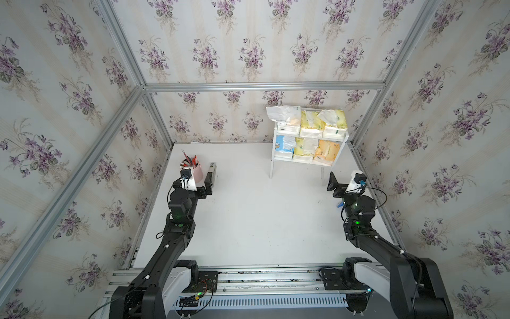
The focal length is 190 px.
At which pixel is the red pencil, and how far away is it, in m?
(187, 157), 0.992 m
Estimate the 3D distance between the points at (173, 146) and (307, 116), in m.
0.850
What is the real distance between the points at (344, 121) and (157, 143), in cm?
99.0
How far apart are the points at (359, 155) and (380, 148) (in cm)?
18.2
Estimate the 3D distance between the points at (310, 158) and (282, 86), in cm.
42.0
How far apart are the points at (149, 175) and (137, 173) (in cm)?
7.6
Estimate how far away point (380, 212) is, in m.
0.954
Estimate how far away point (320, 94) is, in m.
1.038
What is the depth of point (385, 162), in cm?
101.7
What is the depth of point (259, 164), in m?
1.115
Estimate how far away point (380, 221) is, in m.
0.913
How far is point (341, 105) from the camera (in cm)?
108.5
